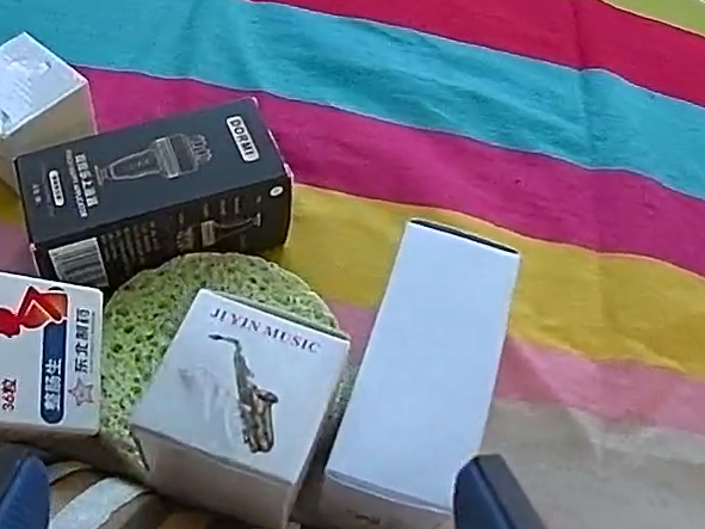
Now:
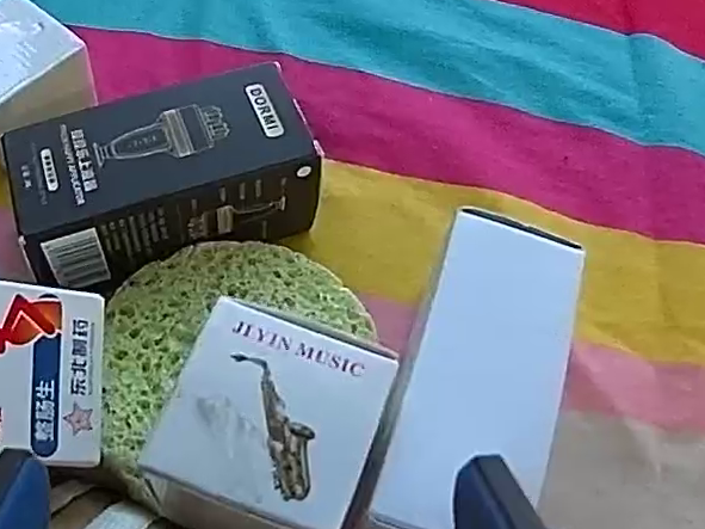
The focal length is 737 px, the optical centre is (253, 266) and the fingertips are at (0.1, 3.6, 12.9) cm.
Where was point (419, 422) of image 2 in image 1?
[370, 396]
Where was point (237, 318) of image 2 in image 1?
[215, 306]
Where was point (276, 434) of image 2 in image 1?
[245, 399]
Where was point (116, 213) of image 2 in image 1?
[113, 225]
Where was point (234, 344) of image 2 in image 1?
[211, 326]
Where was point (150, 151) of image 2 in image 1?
[143, 172]
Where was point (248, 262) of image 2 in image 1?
[228, 270]
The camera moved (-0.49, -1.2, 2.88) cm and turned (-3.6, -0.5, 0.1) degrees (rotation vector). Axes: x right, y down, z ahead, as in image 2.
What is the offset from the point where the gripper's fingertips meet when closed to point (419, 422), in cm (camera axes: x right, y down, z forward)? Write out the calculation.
Same point in image 1: (370, 396)
Lens distortion: small
With the camera's turn undone = (370, 396) rotated by (3.6, 0.5, -0.1) degrees = (376, 349)
Parallax in y = 349 − 422 = -73 px
Pixels from centre = 349 − 266 = 83 px
Depth = (focal length × move down − pixels from centre × move ahead) ÷ parallax = (737 × (-1.2) − 83 × 2.88) ÷ (-73) = (-884.4 − 239.04) ÷ (-73) = -1123.44 ÷ (-73) = 15.4 cm
Right of the camera ≈ 3.6 cm
Down from the camera ≈ 3.3 cm
From the fingertips = (right, down, depth) − fingertips = (3.6, 3.3, 15.4) − (0.1, 3.6, 12.9) = (3.5, -0.3, 2.5) cm
Between the fingers? no
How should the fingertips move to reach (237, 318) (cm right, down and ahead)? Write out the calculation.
Same point in image 1: (215, 306)
Lens distortion: small
With the camera's turn undone = (215, 306) rotated by (3.6, 0.5, -0.1) degrees = (222, 260)
Parallax in y = 260 − 318 = -58 px
Pixels from centre = 260 − 266 = -6 px
Depth = (focal length × move down − pixels from centre × move ahead) ÷ parallax = (737 × (-1.2) − (-6) × 2.88) ÷ (-58) = (-884.4 − (-17.28)) ÷ (-58) = -867.12 ÷ (-58) = 15.0 cm
Right of the camera = (x − centre x) × depth ÷ focal length = (237 − 253) × 15.0 ÷ 737 = -0.3 cm
Down from the camera = (y − centre y) × depth ÷ focal length = (318 − 266) × 15.0 ÷ 737 = 1.1 cm
From the fingertips = (right, down, depth) − fingertips = (-0.3, 1.1, 15.0) − (0.1, 3.6, 12.9) = (-0.4, -2.5, 2.1) cm
Between the fingers? no
